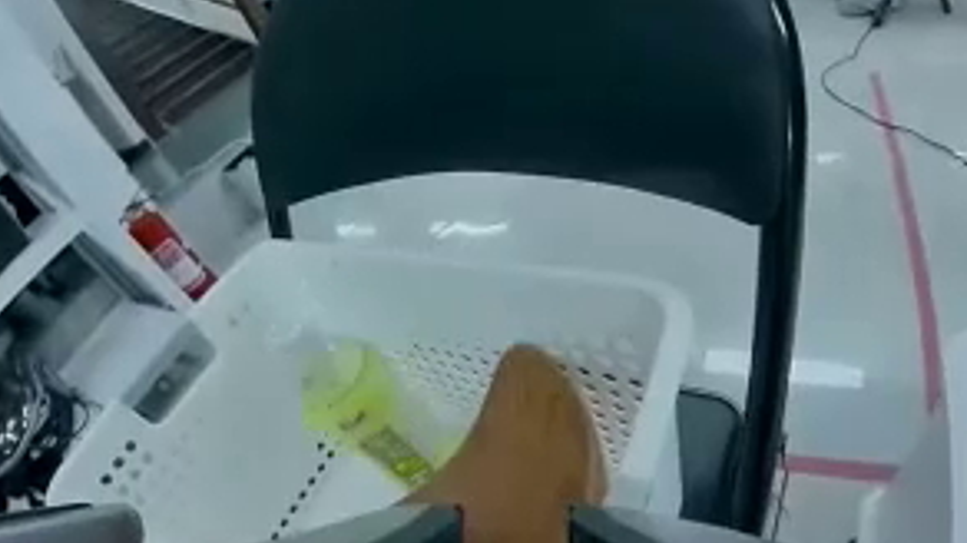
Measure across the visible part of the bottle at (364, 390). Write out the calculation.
Actual size ~ 6.3 cm
Opposite edges: (333, 443), (385, 358)
Apparent size = sqrt((385 - 333)**2 + (443 - 358)**2) = 100 px
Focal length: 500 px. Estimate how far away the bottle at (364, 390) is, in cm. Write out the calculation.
Depth = focal length * actual size / apparent size = 500 * 6.3 / 100 = 31.5 cm
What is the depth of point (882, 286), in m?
0.823
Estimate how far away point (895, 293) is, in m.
0.801
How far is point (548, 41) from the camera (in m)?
0.262
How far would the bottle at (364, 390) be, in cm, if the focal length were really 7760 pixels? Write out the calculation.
Depth = focal length * actual size / apparent size = 7760 * 6.3 / 100 = 488.9 cm
